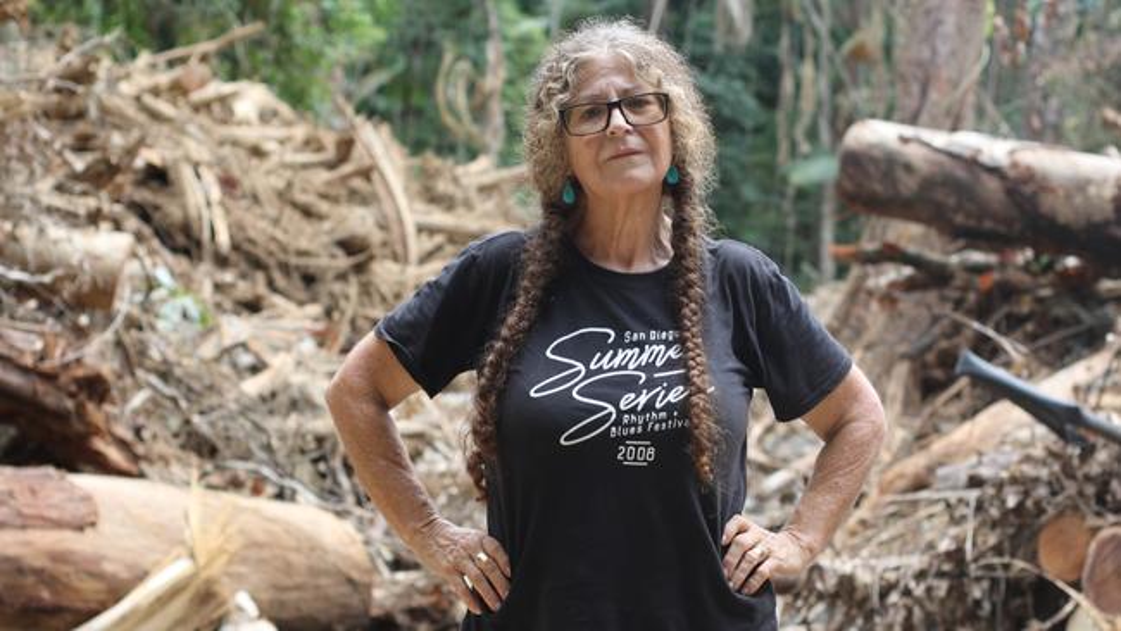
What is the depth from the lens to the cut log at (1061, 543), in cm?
487.1
